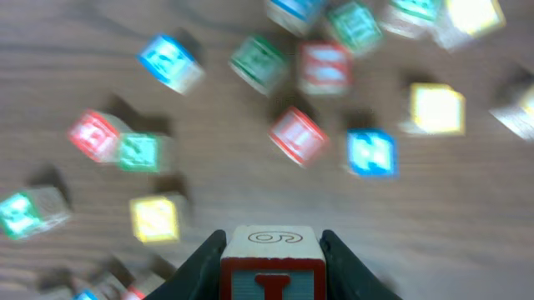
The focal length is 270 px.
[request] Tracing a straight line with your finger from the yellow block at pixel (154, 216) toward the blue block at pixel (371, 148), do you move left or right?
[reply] right
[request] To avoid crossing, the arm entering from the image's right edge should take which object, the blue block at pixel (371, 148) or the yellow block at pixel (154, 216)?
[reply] the blue block
